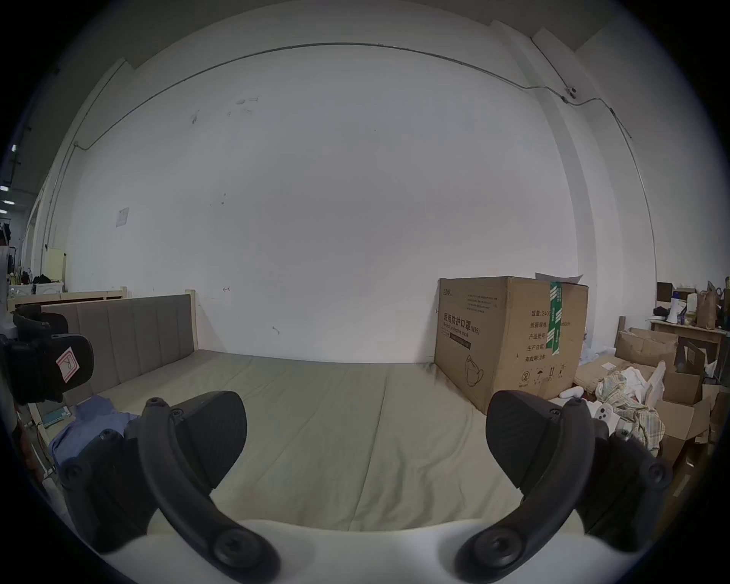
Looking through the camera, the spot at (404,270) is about 117.7 cm away.
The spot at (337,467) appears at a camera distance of 40.0 cm.
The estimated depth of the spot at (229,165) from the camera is 107.7 cm.
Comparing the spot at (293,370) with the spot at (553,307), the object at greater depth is the spot at (293,370).
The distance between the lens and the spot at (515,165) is 116.5 cm.
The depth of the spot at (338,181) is 113.9 cm.
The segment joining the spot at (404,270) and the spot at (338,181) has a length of 63.5 cm.
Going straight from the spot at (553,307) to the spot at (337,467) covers 86.3 cm.
